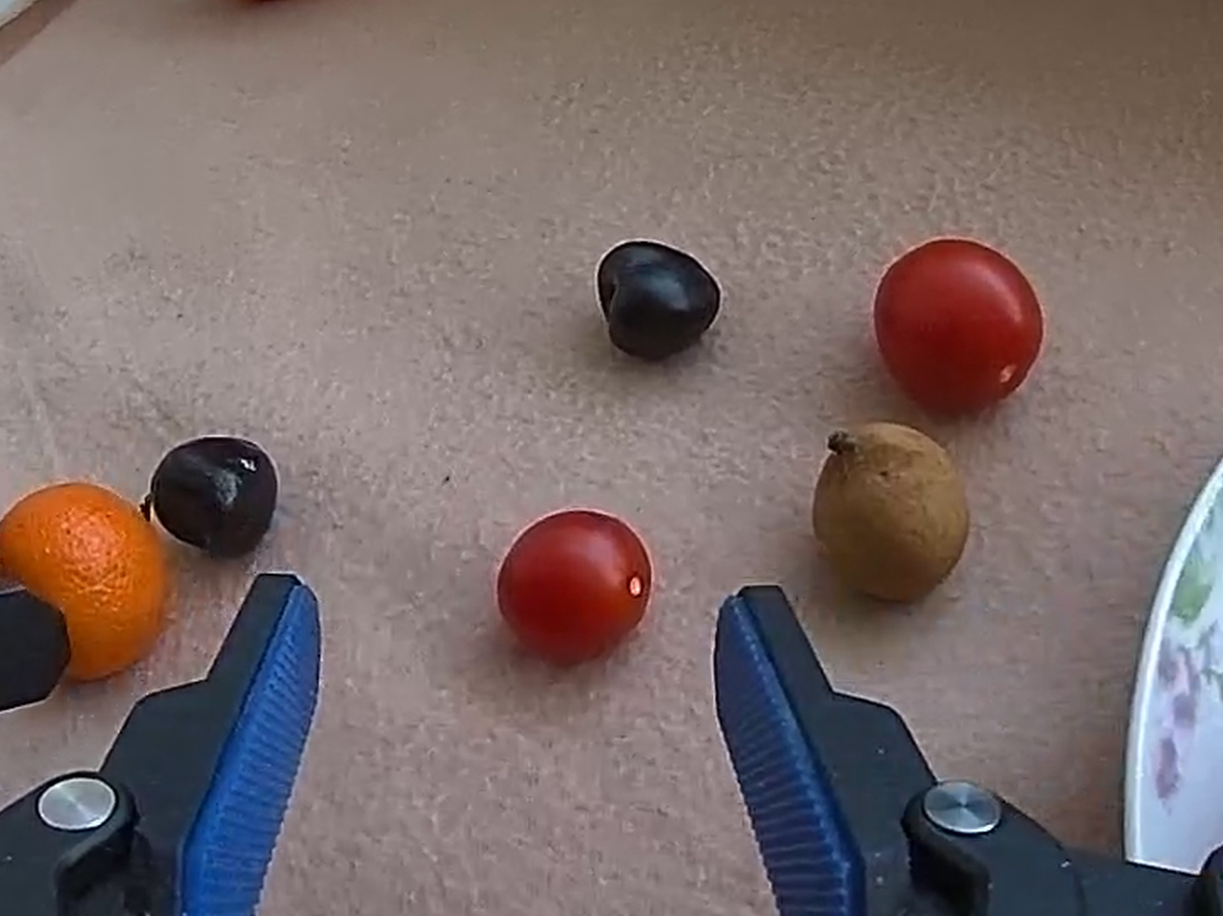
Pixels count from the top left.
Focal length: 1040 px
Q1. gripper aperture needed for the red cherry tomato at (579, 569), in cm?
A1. 2.6 centimeters.

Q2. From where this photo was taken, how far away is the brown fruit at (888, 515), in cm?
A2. 15.5 centimeters.

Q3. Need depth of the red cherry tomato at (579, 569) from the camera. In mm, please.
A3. 163 millimeters.

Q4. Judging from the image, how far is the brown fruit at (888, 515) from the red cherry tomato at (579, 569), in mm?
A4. 50 millimeters.

